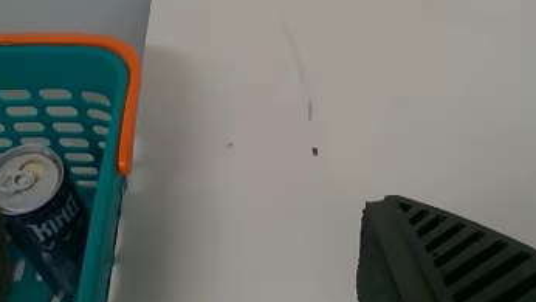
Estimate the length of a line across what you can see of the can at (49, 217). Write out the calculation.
Real size: about 5.4 cm
Edges: (14, 242), (81, 196)
Size in pixels = sqrt((81 - 14)^2 + (242 - 196)^2) = 81 px
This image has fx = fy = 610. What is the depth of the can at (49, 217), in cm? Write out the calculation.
Distance = focal length * real size / size in pixels = 610 * 5.4 / 81 = 40.7 cm
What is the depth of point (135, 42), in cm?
63.3
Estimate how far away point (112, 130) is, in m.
0.35
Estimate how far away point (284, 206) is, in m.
0.39
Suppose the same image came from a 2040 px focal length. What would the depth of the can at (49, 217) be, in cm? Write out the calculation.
Distance = focal length * real size / size in pixels = 2040 * 5.4 / 81 = 136.0 cm
